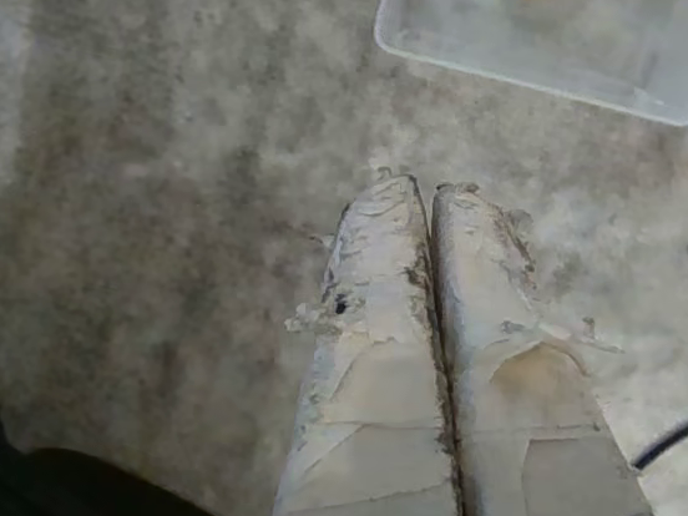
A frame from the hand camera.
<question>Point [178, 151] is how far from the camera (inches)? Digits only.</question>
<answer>20.8</answer>
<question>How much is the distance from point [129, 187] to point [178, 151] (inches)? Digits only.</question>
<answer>1.7</answer>
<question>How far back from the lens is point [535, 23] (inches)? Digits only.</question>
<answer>19.4</answer>
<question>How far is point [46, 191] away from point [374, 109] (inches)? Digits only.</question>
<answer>8.9</answer>
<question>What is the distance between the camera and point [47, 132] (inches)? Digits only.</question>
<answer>20.9</answer>
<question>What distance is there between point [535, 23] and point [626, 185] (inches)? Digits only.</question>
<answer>4.7</answer>
